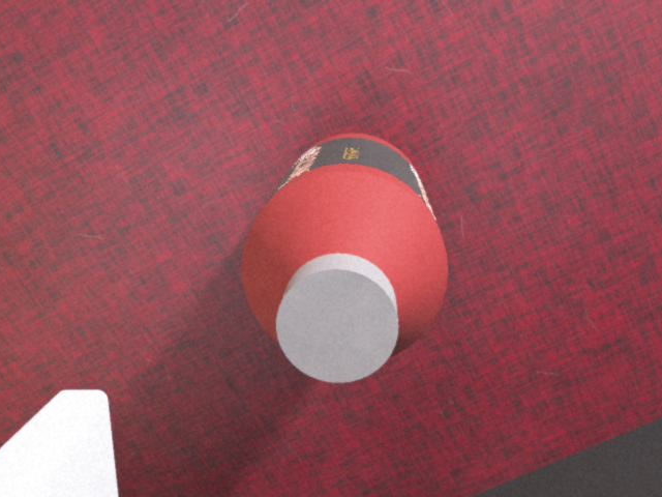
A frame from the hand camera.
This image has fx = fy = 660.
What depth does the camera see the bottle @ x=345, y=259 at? 16.5 cm.
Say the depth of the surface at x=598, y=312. 29.7 cm.
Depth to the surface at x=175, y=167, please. 29.0 cm.
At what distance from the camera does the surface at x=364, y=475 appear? 32.9 cm.
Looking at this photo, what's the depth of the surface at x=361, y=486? 33.1 cm.
